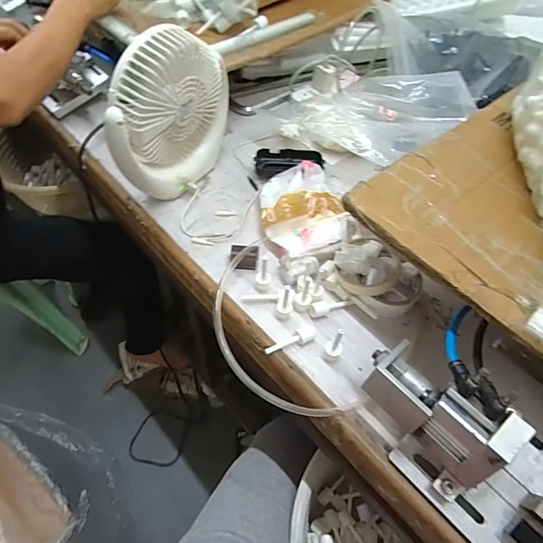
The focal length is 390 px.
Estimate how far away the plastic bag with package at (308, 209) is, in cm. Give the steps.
Edge pixels: (281, 173), (322, 251)
Physical span ≈ 12.5 cm
Span in pixels = √((322 − 281)² + (251 − 173)²) = 88 px
Depth = focal length × physical span ÷ span in pixels = 390 × 12.5 ÷ 88 = 55.4 cm
